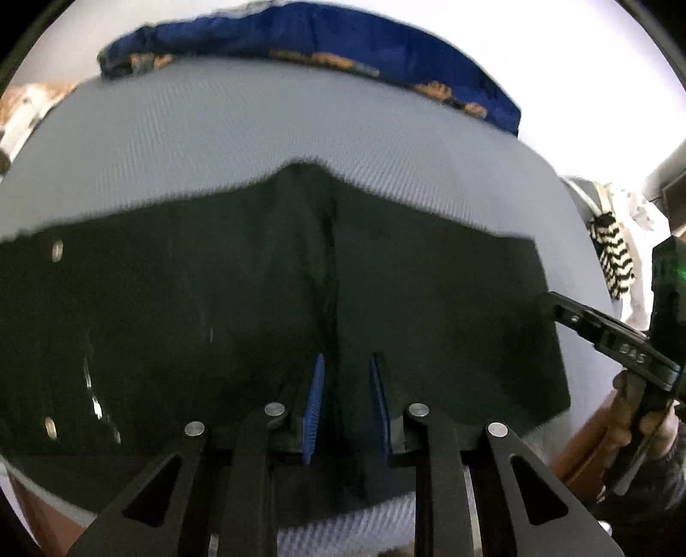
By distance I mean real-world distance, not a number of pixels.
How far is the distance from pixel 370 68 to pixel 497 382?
44.7 cm

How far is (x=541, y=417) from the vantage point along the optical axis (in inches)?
7.09

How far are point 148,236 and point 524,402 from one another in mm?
324

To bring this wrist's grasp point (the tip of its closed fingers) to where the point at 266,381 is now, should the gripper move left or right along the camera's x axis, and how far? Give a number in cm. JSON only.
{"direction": "left", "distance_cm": 4.2}

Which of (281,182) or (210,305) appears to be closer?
(210,305)

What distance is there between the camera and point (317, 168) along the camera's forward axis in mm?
185

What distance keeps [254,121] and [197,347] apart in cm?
22.1

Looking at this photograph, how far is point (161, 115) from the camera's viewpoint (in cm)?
18.7

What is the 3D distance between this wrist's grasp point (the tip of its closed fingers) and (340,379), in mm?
25

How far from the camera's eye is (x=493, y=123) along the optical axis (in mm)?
403

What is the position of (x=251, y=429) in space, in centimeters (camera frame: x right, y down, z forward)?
(-2.7, 4.1, 6.7)

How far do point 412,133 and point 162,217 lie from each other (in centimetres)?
29.3

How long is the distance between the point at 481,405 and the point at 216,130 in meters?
0.336

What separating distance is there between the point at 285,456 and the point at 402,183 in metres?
0.242

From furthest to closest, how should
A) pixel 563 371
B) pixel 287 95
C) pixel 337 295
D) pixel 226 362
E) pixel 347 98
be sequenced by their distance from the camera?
pixel 347 98 > pixel 287 95 > pixel 563 371 > pixel 337 295 > pixel 226 362

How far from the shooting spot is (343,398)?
0.145 m

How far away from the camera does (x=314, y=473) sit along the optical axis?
4.82 inches

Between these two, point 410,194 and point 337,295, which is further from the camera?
point 410,194

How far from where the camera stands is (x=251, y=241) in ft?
0.526

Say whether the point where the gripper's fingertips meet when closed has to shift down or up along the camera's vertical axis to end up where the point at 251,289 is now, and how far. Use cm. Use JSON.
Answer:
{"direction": "up", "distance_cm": 3.5}

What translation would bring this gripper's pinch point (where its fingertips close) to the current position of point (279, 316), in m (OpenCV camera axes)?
(-0.037, -0.019, 0.020)

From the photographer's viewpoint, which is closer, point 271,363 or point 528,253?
point 271,363

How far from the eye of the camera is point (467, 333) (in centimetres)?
18.9

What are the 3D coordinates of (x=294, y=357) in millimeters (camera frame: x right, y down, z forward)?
(-28, 39, 145)

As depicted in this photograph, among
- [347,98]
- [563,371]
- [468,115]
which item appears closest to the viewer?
[563,371]

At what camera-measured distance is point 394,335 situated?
0.559 ft

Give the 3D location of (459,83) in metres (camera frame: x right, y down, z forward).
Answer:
(0.202, -0.361, 0.321)
